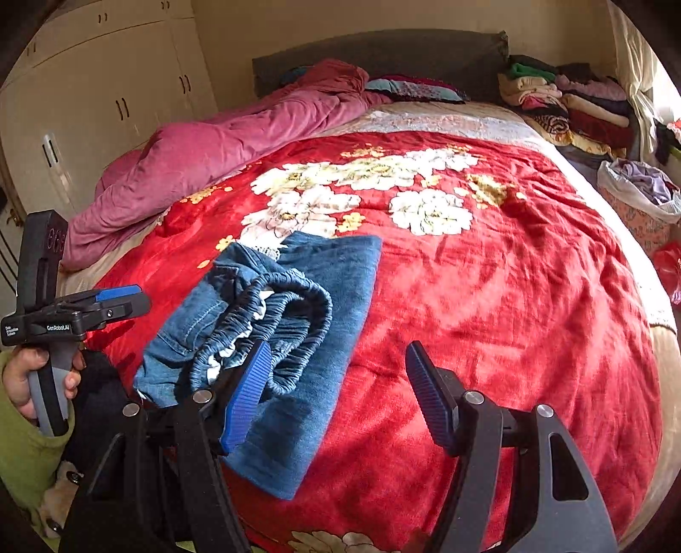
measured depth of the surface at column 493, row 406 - 0.064m.
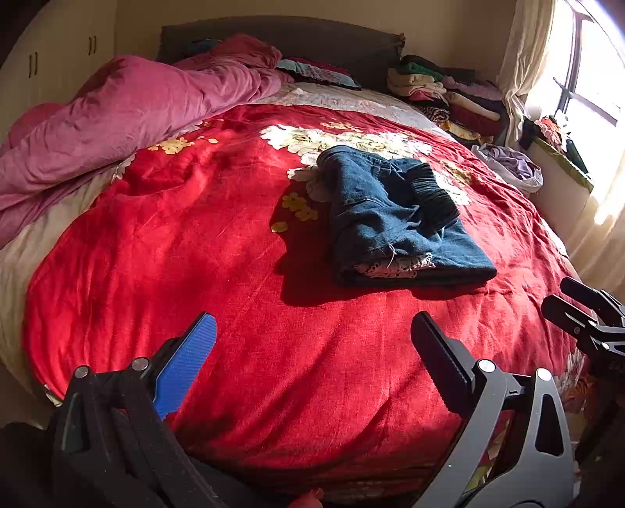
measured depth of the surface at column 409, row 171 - 0.262m.
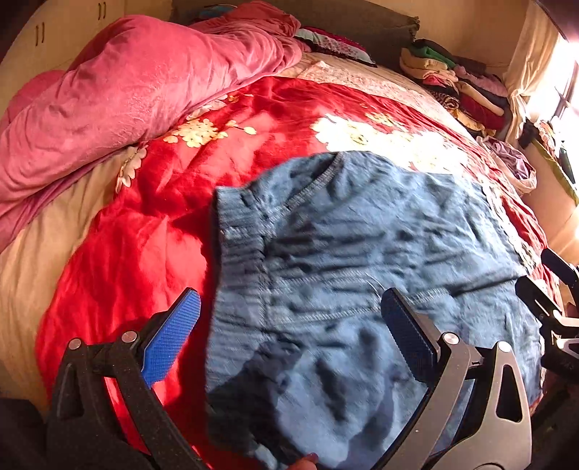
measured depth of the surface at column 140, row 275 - 0.140m.
